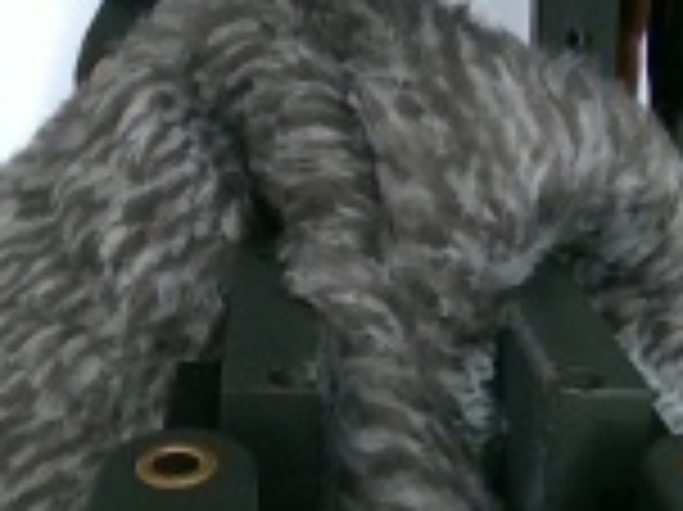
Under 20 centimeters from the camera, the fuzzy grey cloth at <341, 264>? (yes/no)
Yes

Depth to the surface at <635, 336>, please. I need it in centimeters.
9.4 centimeters

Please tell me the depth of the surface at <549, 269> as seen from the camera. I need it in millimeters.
92 millimeters

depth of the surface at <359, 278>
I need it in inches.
3.2 inches

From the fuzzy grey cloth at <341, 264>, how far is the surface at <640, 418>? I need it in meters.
0.026 meters

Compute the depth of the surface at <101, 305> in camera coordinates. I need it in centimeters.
8.9 centimeters

